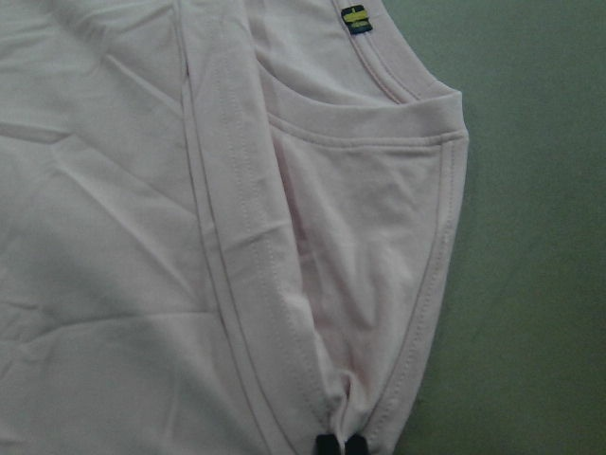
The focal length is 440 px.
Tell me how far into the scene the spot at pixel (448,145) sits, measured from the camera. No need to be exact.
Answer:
I'd estimate 194 millimeters.
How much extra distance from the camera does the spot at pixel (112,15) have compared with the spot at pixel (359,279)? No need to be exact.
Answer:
Estimated 49 millimeters.
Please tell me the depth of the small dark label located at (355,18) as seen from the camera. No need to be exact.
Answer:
About 221 millimeters from the camera.
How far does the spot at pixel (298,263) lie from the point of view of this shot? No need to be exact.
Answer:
Approximately 175 millimeters.
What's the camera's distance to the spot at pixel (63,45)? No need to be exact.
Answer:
219 millimeters from the camera.
